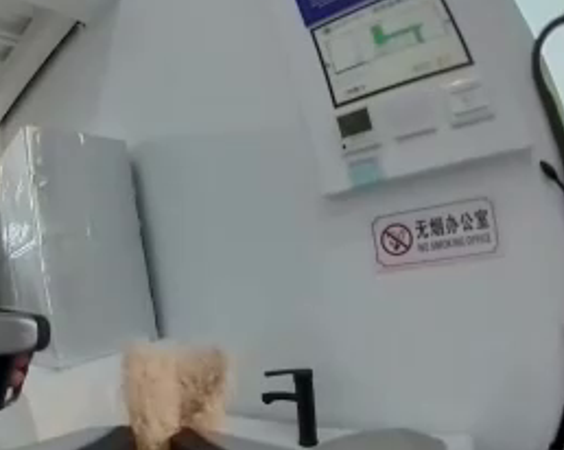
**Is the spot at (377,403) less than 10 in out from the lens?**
no

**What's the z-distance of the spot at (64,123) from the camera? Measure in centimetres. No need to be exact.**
129 cm

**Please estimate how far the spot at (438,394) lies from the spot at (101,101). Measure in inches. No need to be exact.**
57 in

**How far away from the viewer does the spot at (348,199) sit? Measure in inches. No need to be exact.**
31 in

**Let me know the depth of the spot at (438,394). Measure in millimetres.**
680 mm

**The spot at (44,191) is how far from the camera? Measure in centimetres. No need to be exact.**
72 cm

